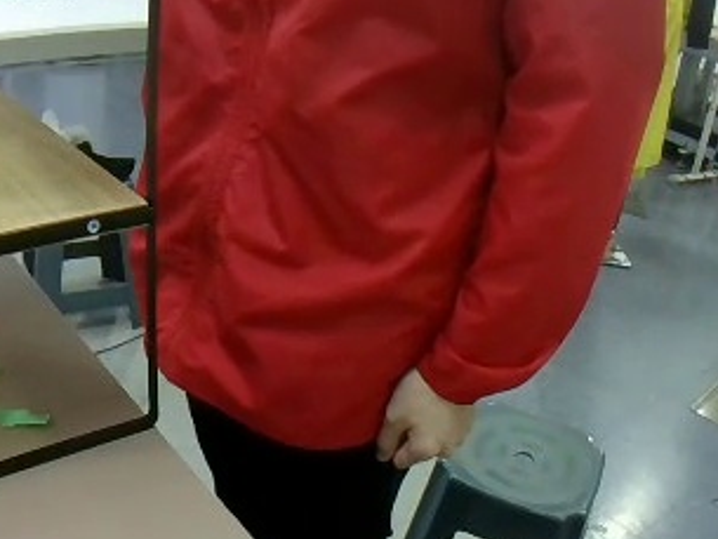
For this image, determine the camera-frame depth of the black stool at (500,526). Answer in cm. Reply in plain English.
The distance from the camera to the black stool at (500,526) is 122.9 cm.
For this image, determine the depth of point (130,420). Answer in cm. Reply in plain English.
The distance from the camera to point (130,420) is 55.5 cm.
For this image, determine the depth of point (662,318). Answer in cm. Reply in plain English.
The distance from the camera to point (662,318) is 278.5 cm.
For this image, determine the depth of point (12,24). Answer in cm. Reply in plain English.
The distance from the camera to point (12,24) is 176.6 cm.
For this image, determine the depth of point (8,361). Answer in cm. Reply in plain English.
The distance from the camera to point (8,361) is 60.8 cm.
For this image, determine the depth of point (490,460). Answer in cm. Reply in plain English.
The distance from the camera to point (490,460) is 129.9 cm.
